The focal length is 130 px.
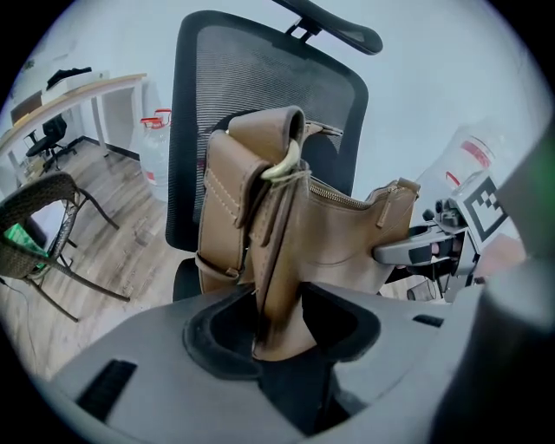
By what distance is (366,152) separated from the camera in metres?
0.53

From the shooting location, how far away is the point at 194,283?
22.1cm

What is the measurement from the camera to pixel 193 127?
0.16 meters

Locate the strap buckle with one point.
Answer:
[283,164]

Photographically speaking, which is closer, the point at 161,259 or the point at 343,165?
the point at 343,165

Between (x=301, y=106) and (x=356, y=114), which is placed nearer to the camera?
(x=301, y=106)

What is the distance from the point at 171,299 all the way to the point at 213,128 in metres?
0.69

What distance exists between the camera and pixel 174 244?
232 millimetres

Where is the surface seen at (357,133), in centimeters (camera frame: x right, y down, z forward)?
(23.1, -25.8, 30.7)

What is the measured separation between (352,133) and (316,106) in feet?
0.46

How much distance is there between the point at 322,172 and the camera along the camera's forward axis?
0.965 ft

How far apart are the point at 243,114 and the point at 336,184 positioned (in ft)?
0.89

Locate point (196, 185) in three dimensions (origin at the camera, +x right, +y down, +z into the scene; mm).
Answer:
(-141, -63, 198)

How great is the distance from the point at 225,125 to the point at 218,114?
2.3 cm

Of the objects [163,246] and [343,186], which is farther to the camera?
[163,246]

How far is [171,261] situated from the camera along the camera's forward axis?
538mm

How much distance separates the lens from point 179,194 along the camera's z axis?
7.13 inches

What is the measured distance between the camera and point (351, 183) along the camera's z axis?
0.34 metres
